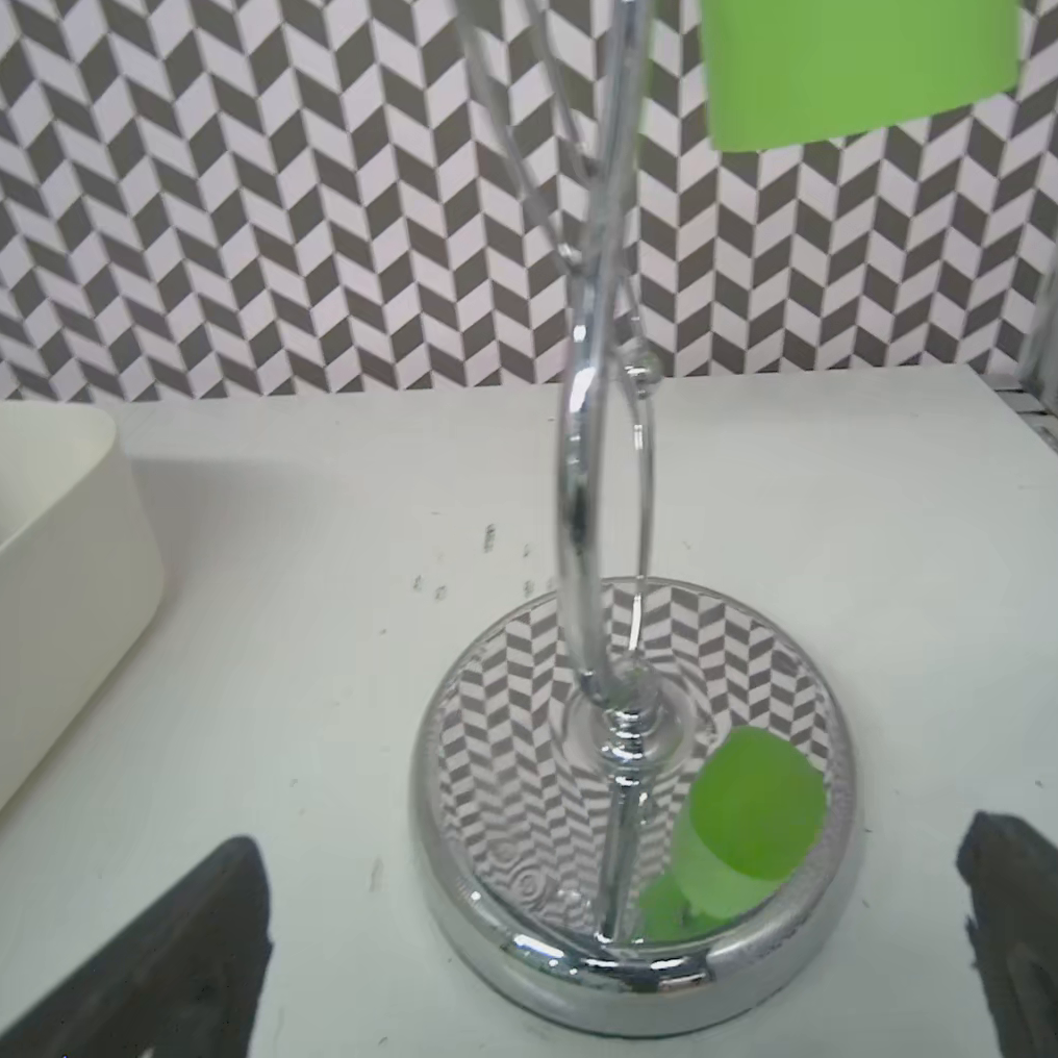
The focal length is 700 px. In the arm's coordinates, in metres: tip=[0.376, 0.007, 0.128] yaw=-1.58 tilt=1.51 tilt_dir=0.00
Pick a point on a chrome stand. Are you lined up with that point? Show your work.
Chrome stand: at (496, 716)
Where the gripper would land, going straight down: below the picture
Gap right in the picture ≈ -0.025 m
Gap up in the picture ≈ 0.105 m
Picture right, in the arm's axes = (cos(yaw), sin(yaw)) = (cos(-1.58), sin(-1.58)) = (-0.009, -1.000)
Picture up, in the arm's axes = (-sin(yaw), cos(yaw)) = (1.000, -0.009)
Move = gap right × picture right + gap up × picture up = -0.025 × (-0.009, -1.000) + 0.105 × (1.000, -0.009) = (0.105, 0.024) m
Goal = tip + move = (0.376, 0.007) + (0.105, 0.024) = (0.481, 0.031) m
Distance to move = √(0.105² + 0.024²) = 0.108 m
Lined up (within 0.02 m)? 0.108 ≥ 0.02, so no
